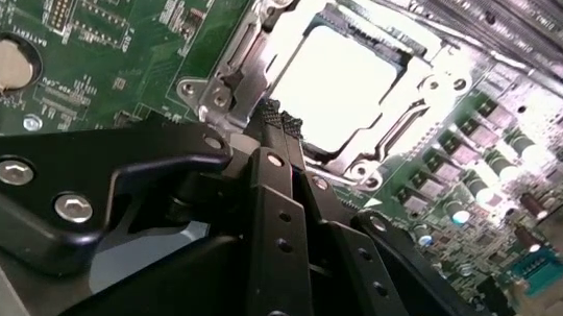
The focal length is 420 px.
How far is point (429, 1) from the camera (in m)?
0.15
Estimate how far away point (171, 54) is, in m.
0.16
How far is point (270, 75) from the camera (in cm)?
15.7
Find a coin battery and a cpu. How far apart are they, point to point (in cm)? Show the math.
Coin battery: at (7, 61), depth ≈ 15.6 cm
Cpu: at (335, 84), depth ≈ 15.8 cm
Difference across the image ≈ 12.5 cm
Depth difference = 15.8 − 15.6 = 0.2 cm
Straight-line distance = √(difference across the image² + depth difference²) = √(12.5² + 0.2²) = 12.5 cm
